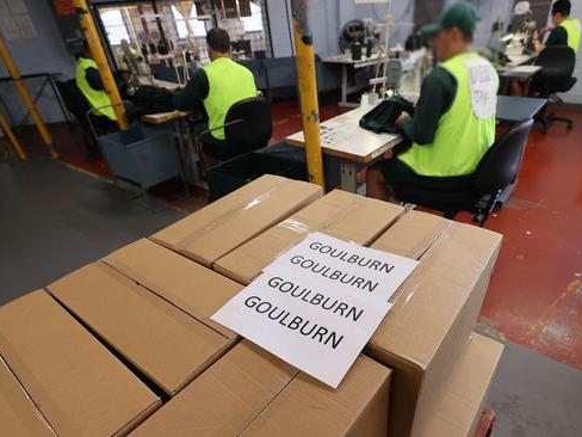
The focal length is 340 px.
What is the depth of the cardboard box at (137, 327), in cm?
62.4
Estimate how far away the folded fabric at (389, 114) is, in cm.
182.8
